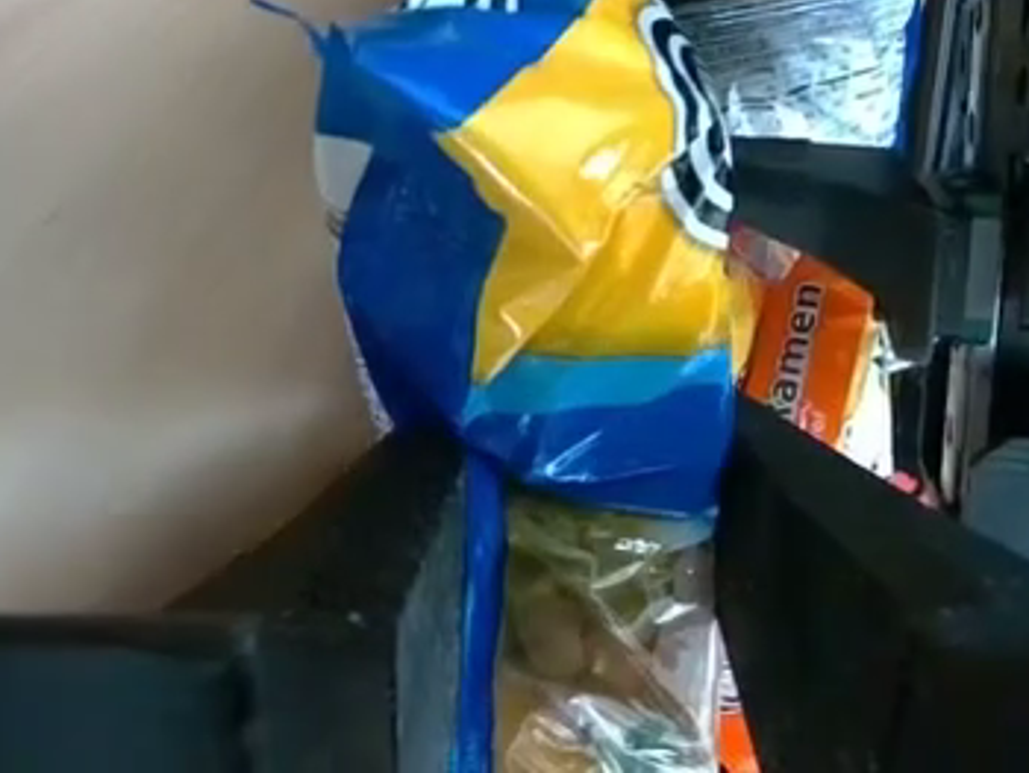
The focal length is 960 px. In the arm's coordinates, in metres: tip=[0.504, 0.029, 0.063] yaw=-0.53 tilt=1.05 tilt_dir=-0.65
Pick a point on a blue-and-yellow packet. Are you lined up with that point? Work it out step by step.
Blue-and-yellow packet: at (545, 216)
Going straight down, the gripper lands at: (196, 294)
Offset right in the picture ≈ -0.018 m, after correcting for the viewing angle (in raw pixels, the point is right of the landing spot)
Offset up in the picture ≈ 0.033 m
Picture right, in the arm's axes = (cos(yaw), sin(yaw)) = (cos(-0.53), sin(-0.53)) = (0.863, -0.506)
Picture up, in the arm's axes = (-sin(yaw), cos(yaw)) = (0.506, 0.863)
Move = offset right * picture right + offset up * picture up = -0.018 * (0.863, -0.506) + 0.033 * (0.506, 0.863) = (0.001, 0.038) m
New position = tip + move = (0.504, 0.029) + (0.001, 0.038) = (0.505, 0.067) m
Distance to move = sqrt(0.001^2 + 0.038^2) = 0.038 m
Lined up (within 0.02 m)? 0.038 >= 0.02, so no
